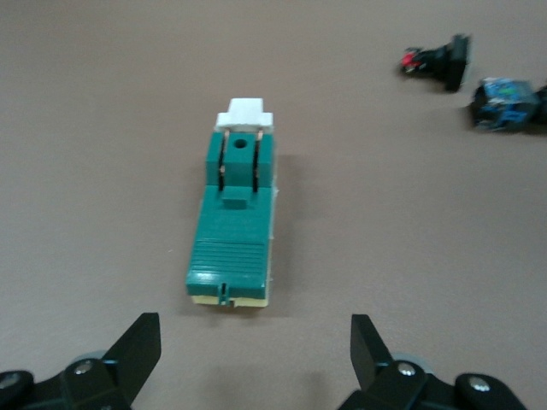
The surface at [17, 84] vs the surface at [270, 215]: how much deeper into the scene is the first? The gap is 12.9 cm.
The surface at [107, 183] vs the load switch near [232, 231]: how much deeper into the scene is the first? The gap is 6.1 cm.
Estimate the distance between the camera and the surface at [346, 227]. Maybe 23.3 cm.
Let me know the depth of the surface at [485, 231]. Close to 23.2 cm.
